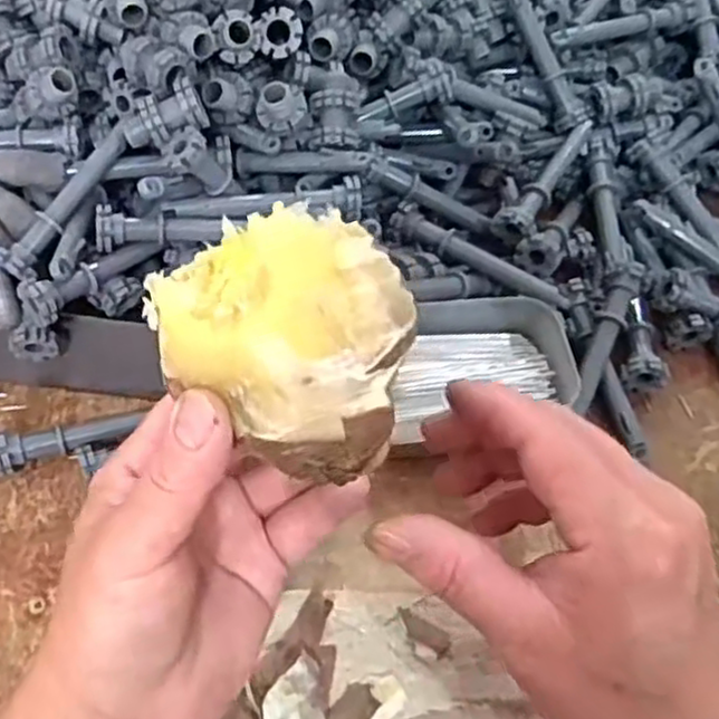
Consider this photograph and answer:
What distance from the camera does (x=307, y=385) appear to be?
0.663 ft

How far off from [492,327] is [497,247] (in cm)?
4.7

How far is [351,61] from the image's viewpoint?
16.24 inches

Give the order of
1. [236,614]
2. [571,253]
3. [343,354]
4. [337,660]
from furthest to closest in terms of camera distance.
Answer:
[571,253]
[337,660]
[236,614]
[343,354]

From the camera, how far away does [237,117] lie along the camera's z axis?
1.242ft

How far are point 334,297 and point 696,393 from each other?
265 mm

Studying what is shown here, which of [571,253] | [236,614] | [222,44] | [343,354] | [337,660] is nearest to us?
[343,354]

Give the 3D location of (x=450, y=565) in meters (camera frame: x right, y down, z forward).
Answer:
(0.024, 0.058, 0.225)

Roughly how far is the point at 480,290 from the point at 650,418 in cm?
10.0

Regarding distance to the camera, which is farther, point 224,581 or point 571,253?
point 571,253

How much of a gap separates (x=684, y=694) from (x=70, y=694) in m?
0.165

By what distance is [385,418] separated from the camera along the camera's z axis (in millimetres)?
220

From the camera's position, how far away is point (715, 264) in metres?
0.426

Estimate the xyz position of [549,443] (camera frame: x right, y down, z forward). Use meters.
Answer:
(0.053, 0.024, 0.231)

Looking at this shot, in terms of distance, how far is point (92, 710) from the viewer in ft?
0.705

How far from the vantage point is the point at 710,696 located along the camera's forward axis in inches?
8.57

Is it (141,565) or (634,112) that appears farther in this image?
(634,112)

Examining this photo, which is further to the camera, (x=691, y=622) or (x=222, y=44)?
(x=222, y=44)

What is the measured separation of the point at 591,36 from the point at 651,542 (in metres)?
0.367

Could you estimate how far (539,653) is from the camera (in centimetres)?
22.2

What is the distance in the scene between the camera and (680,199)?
44.3 cm

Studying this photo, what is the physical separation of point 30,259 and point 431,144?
21.7cm

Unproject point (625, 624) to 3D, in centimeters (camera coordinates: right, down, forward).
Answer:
(6.7, 6.8, 21.2)
